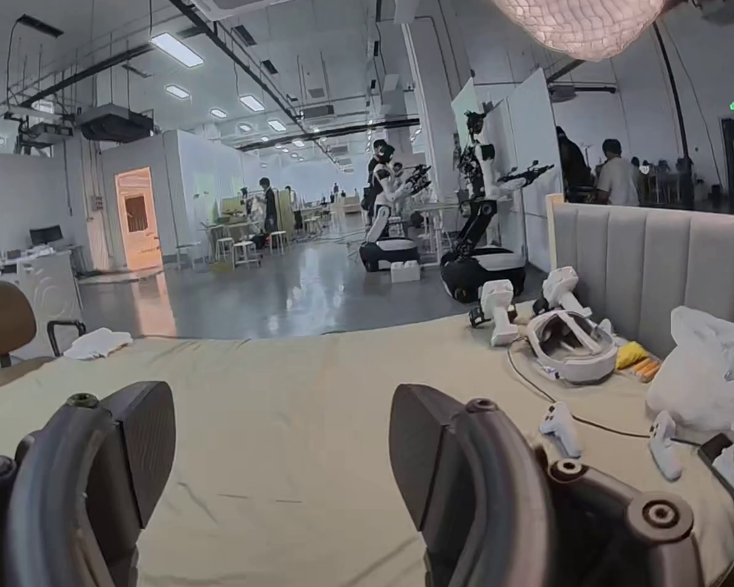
Distance of pixel (247, 152) from the lens (feet)? -> 23.5 ft
Please report the distance between the lens and pixel (120, 80). (in feet) -> 16.8 ft
How far is pixel (175, 229) located from pixel (523, 316) (feet)? -> 23.4 ft
Camera distance of pixel (523, 316) (feet)? -> 3.8 ft
